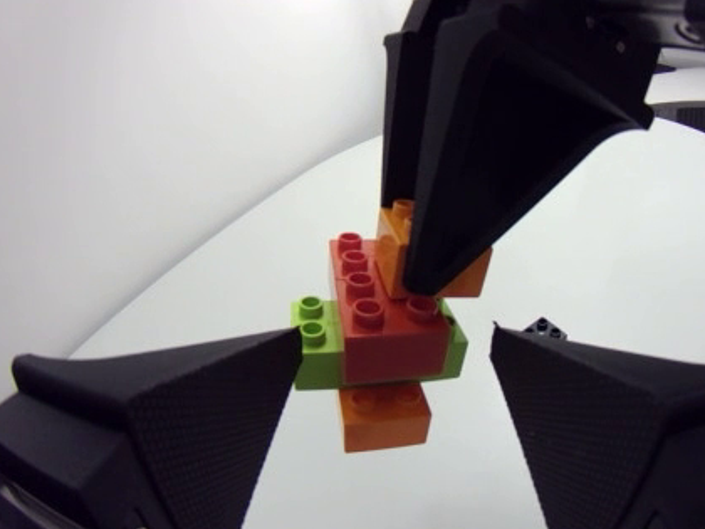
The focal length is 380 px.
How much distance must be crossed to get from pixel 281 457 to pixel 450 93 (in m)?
0.30

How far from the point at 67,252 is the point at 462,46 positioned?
640 millimetres

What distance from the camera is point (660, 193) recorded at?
0.40 m

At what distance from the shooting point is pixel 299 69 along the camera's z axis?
0.77 meters

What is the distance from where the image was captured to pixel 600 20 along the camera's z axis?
0.176ft

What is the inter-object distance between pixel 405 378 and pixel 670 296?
0.33 m

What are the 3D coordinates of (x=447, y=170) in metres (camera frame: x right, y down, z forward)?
(0.021, -0.021, 0.082)

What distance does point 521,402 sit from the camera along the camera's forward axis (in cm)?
9.8

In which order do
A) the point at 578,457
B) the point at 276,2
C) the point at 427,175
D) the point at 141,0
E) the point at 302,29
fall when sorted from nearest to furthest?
the point at 578,457, the point at 427,175, the point at 141,0, the point at 276,2, the point at 302,29

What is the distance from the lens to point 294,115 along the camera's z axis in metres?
0.79

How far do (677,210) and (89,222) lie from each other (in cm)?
86.5

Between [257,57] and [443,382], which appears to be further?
[257,57]

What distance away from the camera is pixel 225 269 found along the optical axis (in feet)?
1.86

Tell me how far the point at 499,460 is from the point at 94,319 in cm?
62.6

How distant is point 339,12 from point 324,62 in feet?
0.50

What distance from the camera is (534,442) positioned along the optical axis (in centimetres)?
8.8

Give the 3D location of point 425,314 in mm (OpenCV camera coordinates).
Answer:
(22, 15, 114)

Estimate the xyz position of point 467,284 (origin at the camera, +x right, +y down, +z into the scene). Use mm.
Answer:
(36, 7, 116)

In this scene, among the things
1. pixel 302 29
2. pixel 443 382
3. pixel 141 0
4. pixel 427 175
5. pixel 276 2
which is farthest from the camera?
pixel 302 29

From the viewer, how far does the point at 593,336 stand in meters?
0.28

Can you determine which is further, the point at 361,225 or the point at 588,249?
the point at 361,225

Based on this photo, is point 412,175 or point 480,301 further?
point 480,301

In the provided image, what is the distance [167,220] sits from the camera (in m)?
0.62
